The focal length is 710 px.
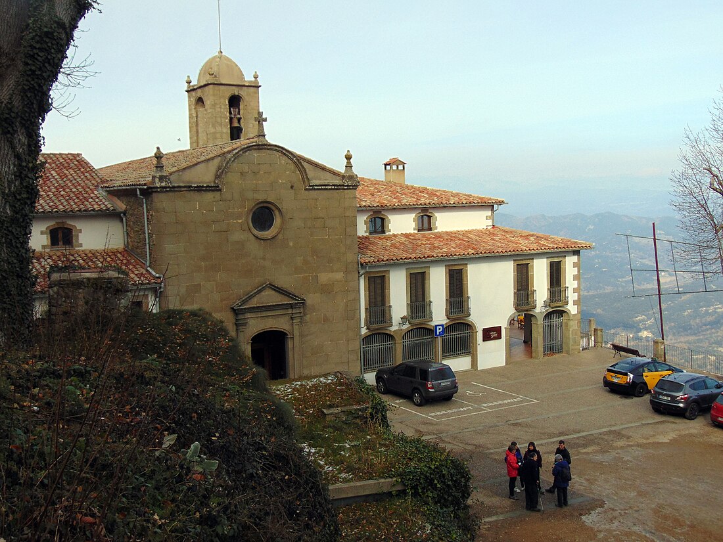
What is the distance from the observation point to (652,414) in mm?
23656

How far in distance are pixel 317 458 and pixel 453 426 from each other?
975 cm

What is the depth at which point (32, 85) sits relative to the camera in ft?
37.2

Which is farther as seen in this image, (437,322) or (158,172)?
(437,322)

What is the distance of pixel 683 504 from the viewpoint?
52.5 ft

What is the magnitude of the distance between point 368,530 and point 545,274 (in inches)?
899

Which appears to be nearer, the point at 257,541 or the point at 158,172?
the point at 257,541

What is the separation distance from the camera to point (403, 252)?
1126 inches

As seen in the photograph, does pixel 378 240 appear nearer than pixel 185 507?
No

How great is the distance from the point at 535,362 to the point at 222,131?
16648 millimetres

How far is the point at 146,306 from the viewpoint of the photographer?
2173cm

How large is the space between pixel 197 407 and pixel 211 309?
46.8ft

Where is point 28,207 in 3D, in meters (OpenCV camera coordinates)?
(-5.70, -1.09, 12.20)

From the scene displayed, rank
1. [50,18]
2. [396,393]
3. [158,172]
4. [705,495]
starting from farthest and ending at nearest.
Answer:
[396,393]
[158,172]
[705,495]
[50,18]

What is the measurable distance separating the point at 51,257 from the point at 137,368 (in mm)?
14425

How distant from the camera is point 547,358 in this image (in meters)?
32.3

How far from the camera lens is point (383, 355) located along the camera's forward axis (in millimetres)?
28328

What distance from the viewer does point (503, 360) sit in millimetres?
31156

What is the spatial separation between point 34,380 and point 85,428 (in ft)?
5.87

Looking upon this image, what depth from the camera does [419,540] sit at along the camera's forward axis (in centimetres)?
1081

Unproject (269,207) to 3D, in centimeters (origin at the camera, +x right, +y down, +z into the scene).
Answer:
(-307, -210, 2369)

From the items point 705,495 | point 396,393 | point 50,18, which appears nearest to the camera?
point 50,18

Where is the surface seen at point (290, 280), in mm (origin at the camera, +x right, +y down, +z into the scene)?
(-2423, 335, 24219)
